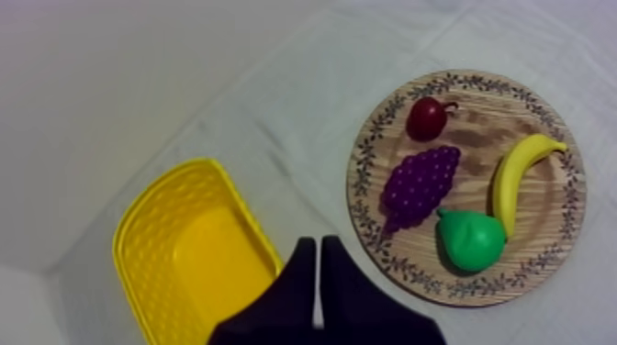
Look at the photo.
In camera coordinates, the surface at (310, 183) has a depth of 493 millimeters.
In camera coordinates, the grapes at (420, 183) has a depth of 394 millimeters.
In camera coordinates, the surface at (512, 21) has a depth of 500 millimeters.
